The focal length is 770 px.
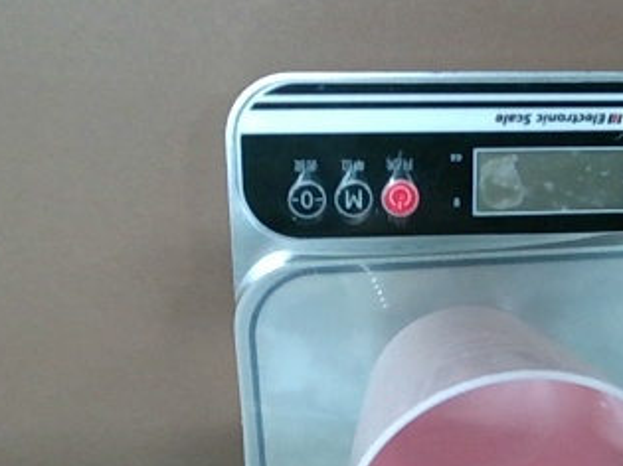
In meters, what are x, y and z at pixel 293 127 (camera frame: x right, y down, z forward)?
(-0.005, -0.032, 0.233)

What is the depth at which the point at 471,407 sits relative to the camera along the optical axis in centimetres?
24.4

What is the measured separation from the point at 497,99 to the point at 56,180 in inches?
5.70

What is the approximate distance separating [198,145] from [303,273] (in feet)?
0.186

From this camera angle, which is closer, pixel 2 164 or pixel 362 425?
pixel 362 425

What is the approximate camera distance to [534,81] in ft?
0.774

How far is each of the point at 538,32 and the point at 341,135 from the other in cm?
7.7

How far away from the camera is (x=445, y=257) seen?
239 millimetres

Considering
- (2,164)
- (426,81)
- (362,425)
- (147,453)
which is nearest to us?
(362,425)

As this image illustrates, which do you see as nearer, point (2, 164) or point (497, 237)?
point (497, 237)

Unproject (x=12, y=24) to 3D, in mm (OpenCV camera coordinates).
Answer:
(-92, -65, 248)

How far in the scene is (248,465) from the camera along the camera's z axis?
252 millimetres

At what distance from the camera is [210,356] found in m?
0.275

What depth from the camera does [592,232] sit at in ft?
0.786

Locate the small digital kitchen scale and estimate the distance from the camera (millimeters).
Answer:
[271,354], 244 millimeters

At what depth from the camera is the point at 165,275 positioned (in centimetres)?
26.8

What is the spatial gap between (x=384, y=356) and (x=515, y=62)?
0.106 m

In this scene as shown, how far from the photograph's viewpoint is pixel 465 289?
0.240 m
